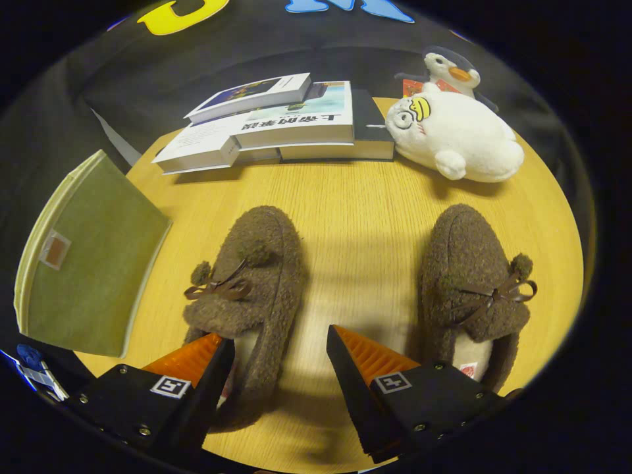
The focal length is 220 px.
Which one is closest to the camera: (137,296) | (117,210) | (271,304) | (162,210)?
(271,304)

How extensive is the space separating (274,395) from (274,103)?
0.44 meters

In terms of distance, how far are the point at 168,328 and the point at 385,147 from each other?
0.38 meters

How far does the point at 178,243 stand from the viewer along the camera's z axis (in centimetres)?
25.5

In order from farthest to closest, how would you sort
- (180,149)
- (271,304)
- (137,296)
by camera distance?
(180,149)
(137,296)
(271,304)

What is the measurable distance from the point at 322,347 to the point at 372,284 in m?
0.08

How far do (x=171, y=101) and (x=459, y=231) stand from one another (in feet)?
2.73

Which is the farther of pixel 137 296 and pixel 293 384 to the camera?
pixel 137 296

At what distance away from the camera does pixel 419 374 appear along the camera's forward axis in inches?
2.62

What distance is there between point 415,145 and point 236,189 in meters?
0.25

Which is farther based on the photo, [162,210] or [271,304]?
[162,210]

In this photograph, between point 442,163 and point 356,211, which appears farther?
point 356,211

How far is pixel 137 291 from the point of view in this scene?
0.21 meters

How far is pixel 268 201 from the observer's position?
0.27 metres

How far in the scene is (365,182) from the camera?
0.877 ft

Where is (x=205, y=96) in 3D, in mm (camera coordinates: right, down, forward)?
(-312, -509, 463)

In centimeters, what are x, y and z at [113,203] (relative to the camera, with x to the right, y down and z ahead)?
(-23.1, -5.0, 16.6)

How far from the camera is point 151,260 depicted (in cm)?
24.0

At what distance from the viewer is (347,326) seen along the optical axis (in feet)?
0.58

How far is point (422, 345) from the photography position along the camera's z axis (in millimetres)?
158

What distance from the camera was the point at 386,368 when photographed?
82 mm

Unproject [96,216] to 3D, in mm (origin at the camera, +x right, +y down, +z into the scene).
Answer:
(-236, -30, 143)

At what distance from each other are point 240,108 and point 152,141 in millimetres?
654
